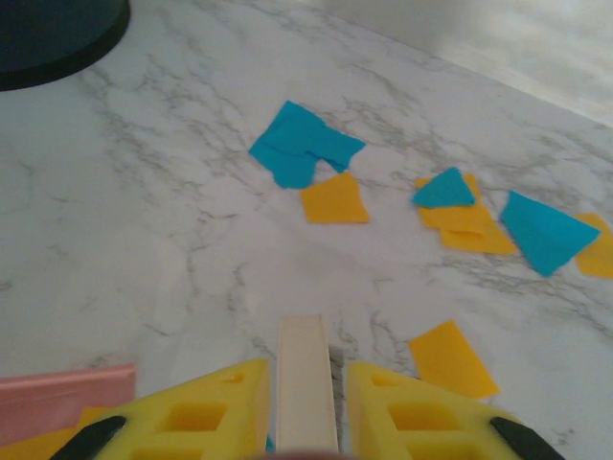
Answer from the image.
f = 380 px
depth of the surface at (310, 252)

About 28.5 cm.

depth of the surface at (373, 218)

About 30.8 cm.

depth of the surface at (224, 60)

About 38.2 cm.

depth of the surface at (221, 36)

About 40.2 cm.

